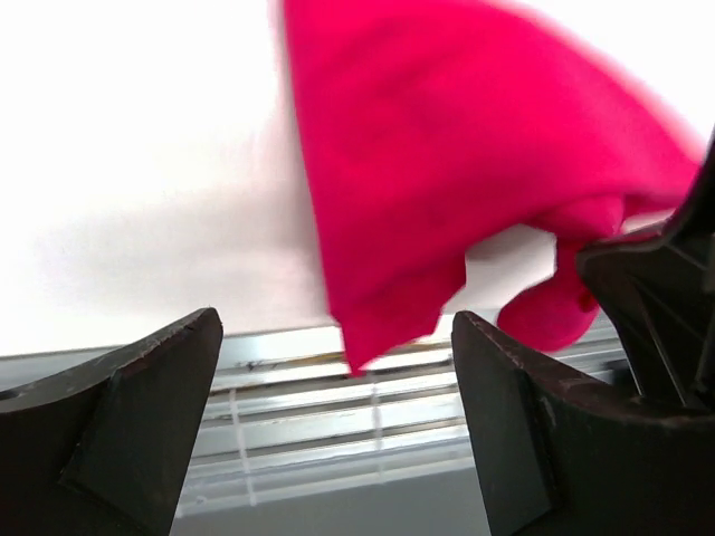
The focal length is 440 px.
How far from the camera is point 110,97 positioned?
0.235 meters

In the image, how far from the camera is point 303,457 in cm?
32.3

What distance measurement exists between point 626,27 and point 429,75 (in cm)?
14.9

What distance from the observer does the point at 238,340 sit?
0.290 m

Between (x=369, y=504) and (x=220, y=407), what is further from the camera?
(x=369, y=504)

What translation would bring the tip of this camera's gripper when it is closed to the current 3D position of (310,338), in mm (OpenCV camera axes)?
(-21, 29, 150)

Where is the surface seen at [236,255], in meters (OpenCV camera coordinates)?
(-0.070, -0.011, 0.271)

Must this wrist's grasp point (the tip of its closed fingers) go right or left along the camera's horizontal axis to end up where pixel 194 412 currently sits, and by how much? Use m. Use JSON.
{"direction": "left", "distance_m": 0.041}

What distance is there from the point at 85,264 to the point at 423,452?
10.72 inches

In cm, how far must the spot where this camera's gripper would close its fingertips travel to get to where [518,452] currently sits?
7.5

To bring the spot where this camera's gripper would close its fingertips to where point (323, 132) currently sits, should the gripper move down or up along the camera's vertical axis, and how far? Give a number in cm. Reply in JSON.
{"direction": "up", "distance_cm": 9.5}

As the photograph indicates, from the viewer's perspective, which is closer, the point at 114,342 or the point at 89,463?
the point at 89,463

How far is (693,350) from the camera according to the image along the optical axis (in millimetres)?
115

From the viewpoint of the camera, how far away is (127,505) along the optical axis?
9.1cm

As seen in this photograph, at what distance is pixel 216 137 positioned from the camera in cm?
25.0

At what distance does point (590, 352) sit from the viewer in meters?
0.348

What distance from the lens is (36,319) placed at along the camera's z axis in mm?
261

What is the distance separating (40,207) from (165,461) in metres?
0.203

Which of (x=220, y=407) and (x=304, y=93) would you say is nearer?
(x=304, y=93)

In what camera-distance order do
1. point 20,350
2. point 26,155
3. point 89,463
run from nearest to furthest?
point 89,463 < point 26,155 < point 20,350

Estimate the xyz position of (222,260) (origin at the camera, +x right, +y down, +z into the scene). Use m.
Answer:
(-0.078, -0.007, 0.271)

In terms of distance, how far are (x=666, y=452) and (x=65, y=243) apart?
0.287 metres

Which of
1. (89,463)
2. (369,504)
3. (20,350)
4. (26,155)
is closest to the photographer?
(89,463)

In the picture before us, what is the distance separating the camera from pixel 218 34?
23.5cm

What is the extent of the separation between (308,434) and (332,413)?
0.024 meters

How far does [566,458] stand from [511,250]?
249 millimetres

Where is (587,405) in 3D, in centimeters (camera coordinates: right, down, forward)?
(3.8, 2.1, 6.9)
